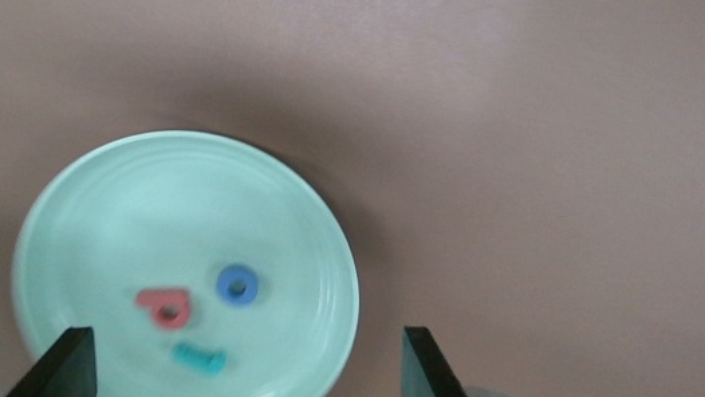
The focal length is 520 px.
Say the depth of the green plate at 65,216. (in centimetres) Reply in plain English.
Seen from the camera, the green plate at 65,216 lies at a depth of 30.6 cm.
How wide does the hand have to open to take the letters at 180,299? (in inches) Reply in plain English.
The width of the letters at 180,299 is 1.1 in.
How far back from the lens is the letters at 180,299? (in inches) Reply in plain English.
The letters at 180,299 lies at roughly 12.6 in from the camera.
